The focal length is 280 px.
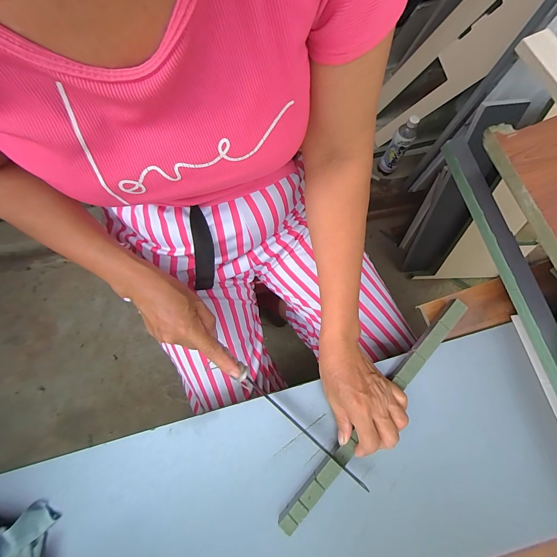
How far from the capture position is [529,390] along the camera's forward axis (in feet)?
1.289

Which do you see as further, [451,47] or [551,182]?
[451,47]

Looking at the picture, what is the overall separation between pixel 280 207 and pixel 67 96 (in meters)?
0.223

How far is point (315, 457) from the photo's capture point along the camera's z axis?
334mm

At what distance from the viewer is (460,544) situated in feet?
1.191

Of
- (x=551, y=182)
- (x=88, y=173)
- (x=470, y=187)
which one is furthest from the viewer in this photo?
(x=470, y=187)

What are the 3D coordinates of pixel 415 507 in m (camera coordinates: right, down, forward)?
(0.200, 0.333, 0.403)

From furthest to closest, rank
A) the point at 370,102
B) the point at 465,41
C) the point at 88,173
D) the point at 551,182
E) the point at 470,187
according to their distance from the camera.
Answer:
the point at 465,41
the point at 470,187
the point at 551,182
the point at 370,102
the point at 88,173

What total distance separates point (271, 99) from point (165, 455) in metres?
0.402

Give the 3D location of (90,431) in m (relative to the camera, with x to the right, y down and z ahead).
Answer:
(-0.599, 0.487, 0.883)

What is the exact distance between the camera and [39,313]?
3.120 feet

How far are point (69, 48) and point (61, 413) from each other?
1.081m

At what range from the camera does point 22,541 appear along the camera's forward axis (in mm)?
309

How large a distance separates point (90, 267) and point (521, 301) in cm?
50.5

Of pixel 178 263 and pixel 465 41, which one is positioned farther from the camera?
pixel 465 41

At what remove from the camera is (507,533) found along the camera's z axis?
34.7cm

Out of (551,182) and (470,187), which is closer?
(551,182)

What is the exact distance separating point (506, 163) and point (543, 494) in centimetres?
40.4

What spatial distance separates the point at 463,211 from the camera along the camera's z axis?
78.4 cm

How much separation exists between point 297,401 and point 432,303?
22.2cm

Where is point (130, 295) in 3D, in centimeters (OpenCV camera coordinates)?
(-16.4, 1.8, 30.9)

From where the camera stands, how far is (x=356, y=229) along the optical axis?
30.8cm

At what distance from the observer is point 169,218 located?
31.5cm
